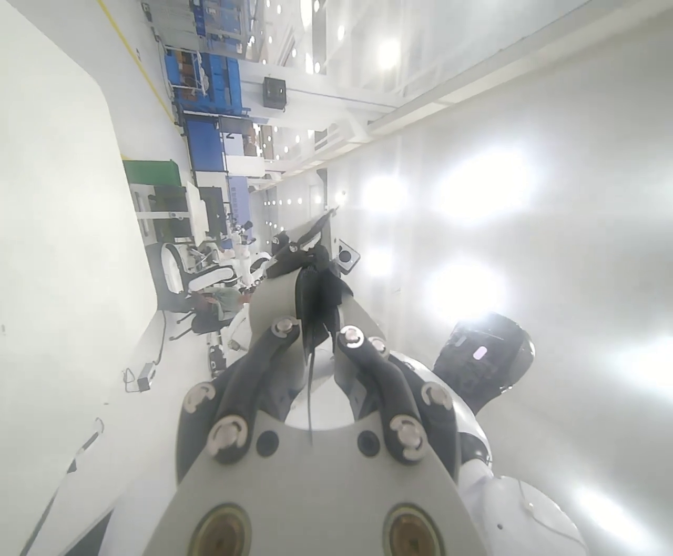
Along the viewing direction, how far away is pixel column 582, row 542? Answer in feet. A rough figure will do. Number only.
1
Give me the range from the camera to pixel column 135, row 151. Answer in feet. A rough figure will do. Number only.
9
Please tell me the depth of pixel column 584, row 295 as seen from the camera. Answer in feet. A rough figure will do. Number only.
11
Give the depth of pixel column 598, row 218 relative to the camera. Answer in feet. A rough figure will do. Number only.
10
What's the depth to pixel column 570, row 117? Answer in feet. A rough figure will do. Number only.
11
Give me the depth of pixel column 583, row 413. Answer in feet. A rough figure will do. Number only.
11
